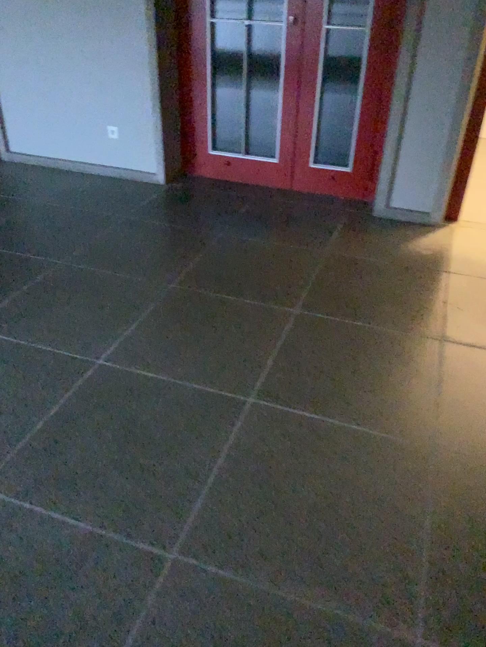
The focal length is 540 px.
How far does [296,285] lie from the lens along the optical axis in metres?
2.80

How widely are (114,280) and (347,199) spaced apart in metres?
1.83

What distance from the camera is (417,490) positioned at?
1722mm

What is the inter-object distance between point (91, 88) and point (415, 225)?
8.15 feet

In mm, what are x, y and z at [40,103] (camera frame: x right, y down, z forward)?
(-1538, -1628, 4102)

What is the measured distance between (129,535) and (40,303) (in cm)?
142

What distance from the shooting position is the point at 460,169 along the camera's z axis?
3.38 m

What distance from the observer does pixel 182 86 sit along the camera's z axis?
3.90 meters

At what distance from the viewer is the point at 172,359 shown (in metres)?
2.27

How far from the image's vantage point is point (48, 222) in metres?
3.43

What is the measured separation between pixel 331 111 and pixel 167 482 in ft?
9.29

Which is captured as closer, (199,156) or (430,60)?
(430,60)

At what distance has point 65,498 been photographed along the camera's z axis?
5.50 feet

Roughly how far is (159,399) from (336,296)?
1124 mm

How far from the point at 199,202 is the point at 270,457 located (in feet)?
7.80

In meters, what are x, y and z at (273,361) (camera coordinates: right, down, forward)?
(0.13, 0.19, 2.27)

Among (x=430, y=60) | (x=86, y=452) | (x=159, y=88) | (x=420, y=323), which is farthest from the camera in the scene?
(x=159, y=88)

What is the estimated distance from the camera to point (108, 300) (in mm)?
2650

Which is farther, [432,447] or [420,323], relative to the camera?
[420,323]

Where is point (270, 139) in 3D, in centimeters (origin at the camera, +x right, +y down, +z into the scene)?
(21, -128, 387)

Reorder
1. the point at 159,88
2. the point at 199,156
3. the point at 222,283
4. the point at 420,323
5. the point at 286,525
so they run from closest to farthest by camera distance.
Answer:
the point at 286,525 < the point at 420,323 < the point at 222,283 < the point at 159,88 < the point at 199,156

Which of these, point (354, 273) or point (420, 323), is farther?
point (354, 273)

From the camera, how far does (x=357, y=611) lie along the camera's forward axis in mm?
1379
